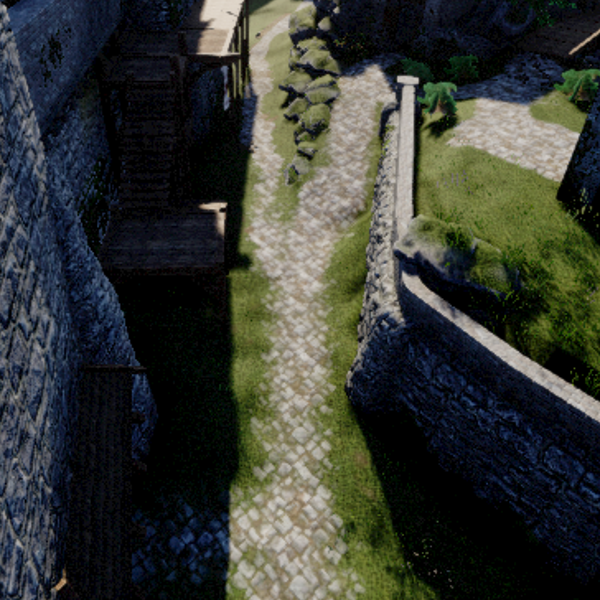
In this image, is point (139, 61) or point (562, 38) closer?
point (139, 61)

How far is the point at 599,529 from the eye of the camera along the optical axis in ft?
40.3

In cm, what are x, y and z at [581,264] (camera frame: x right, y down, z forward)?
(773, -111, 1515)

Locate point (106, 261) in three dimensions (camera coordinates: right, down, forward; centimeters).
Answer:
(-623, -131, 1650)

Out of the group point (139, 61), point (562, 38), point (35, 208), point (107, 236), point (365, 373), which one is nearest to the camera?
point (35, 208)

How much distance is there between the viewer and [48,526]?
8497 millimetres

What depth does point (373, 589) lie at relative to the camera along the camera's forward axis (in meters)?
13.9

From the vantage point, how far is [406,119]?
2168 centimetres

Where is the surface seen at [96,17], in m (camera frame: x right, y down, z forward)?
(-7.85, -10.88, 18.43)

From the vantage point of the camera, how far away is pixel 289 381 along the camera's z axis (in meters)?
17.8

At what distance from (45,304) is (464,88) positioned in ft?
78.7

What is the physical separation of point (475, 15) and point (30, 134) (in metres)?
27.0

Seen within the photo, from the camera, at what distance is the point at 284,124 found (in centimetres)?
2924

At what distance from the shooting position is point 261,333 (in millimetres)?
18965

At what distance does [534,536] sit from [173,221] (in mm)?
13572

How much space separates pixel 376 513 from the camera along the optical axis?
49.0 ft

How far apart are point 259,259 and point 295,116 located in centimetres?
1172

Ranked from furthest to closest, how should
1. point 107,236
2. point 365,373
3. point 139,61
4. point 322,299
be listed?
1. point 139,61
2. point 322,299
3. point 107,236
4. point 365,373

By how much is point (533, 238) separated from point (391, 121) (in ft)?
36.2

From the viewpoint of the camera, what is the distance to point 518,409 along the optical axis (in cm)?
1298

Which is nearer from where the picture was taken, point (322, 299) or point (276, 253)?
point (322, 299)

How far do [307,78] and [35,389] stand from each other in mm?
27364

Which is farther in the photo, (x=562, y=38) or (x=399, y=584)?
(x=562, y=38)
